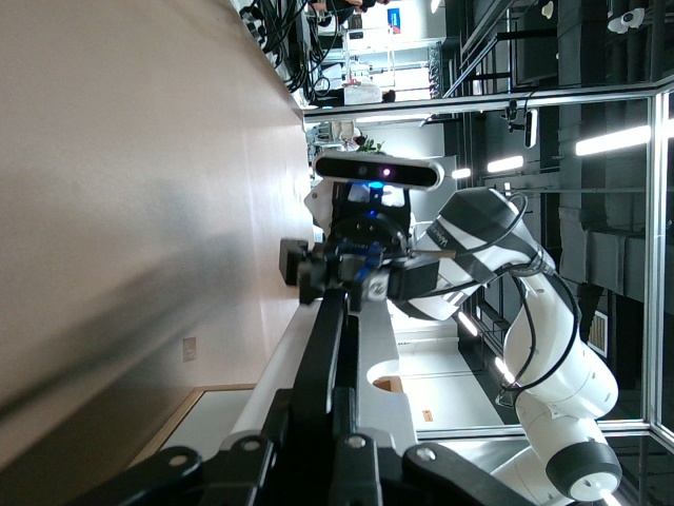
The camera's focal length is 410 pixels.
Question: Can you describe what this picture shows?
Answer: In a view turned on its side, a white and grey robot arm with black cables and a mounted camera bar stands near a plain, light brown surface, with black gripper parts in the foreground.

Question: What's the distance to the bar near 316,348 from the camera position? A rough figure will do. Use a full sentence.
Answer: The depth of the bar near 316,348 is 168 millimetres.

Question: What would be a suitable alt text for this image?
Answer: Sideways view of a white robot arm inside a metal frame, seen past a black gripper.

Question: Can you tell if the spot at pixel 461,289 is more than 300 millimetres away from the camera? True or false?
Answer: True

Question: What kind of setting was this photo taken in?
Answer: It was taken indoors in a workspace or lab with a metal frame, bright ceiling lights and a dark ceiling.

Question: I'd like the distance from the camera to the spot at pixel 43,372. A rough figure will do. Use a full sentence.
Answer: The camera depth at the spot at pixel 43,372 is 226 millimetres.

